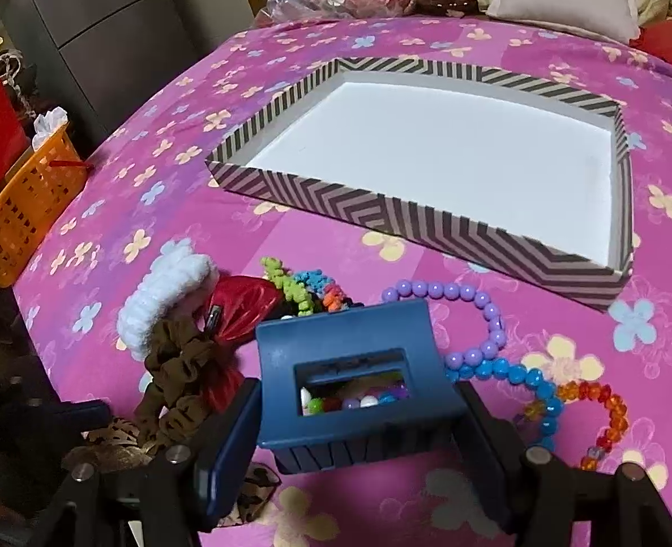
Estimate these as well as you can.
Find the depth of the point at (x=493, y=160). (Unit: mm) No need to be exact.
Roughly 248 millimetres.

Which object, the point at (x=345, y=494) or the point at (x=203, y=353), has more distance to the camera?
The point at (x=203, y=353).

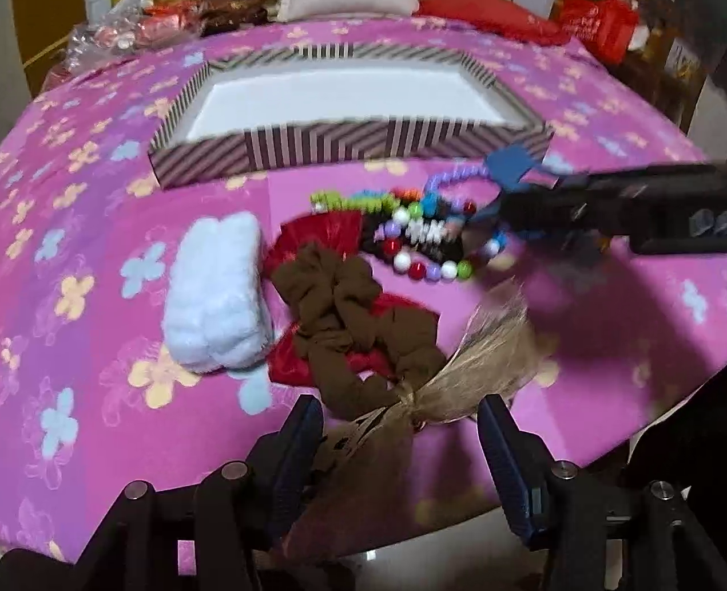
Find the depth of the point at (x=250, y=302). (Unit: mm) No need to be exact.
Roughly 142 millimetres.

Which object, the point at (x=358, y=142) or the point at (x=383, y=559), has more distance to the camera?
The point at (x=383, y=559).

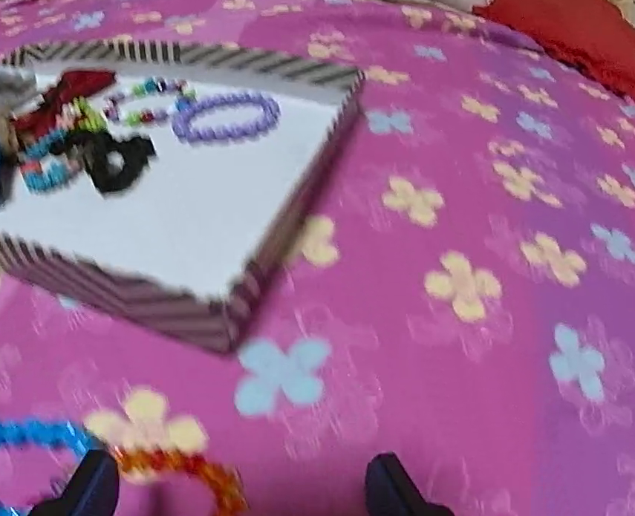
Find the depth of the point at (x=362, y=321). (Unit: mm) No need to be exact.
Roughly 196 millimetres.

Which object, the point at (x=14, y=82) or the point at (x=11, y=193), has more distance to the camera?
The point at (x=14, y=82).

